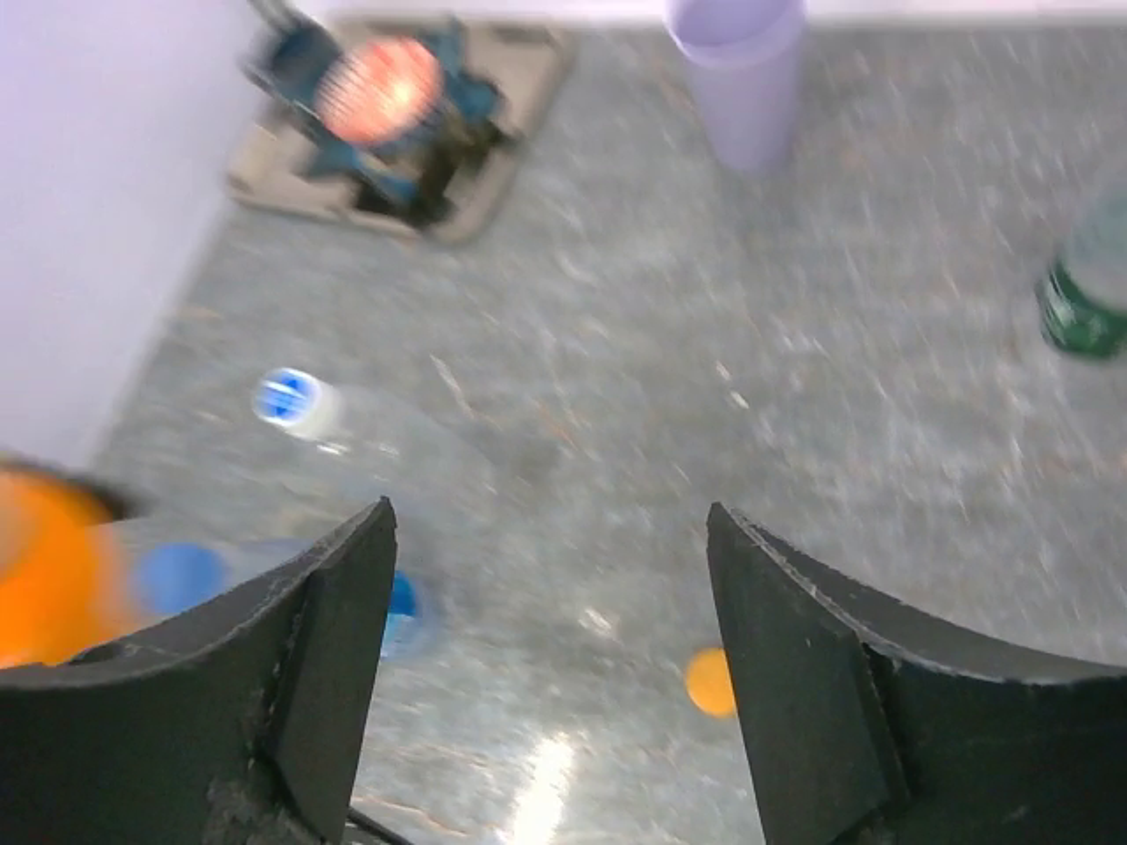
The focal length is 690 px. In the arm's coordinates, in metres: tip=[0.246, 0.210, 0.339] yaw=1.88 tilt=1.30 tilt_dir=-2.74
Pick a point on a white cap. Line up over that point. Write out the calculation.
White cap: at (294, 400)
Where the gripper would land: (734, 655)
Gap right in the image ≈ -0.174 m
Gap up in the image ≈ 0.108 m
Image right, in the arm's axes = (cos(yaw), sin(yaw)) = (cos(1.88), sin(1.88)) = (-0.304, 0.953)
Image up, in the arm's axes = (-sin(yaw), cos(yaw)) = (-0.953, -0.304)
Move = gap right × image right + gap up × image up = -0.174 × (-0.304, 0.953) + 0.108 × (-0.953, -0.304) = (-0.050, -0.199) m
Target = tip + move = (0.246, 0.210) + (-0.050, -0.199) = (0.196, 0.011) m
Distance to move = √((-0.050)² + (-0.199)²) = 0.205 m
Already lined up (within 0.02 m)? 0.205 ≥ 0.02, so no
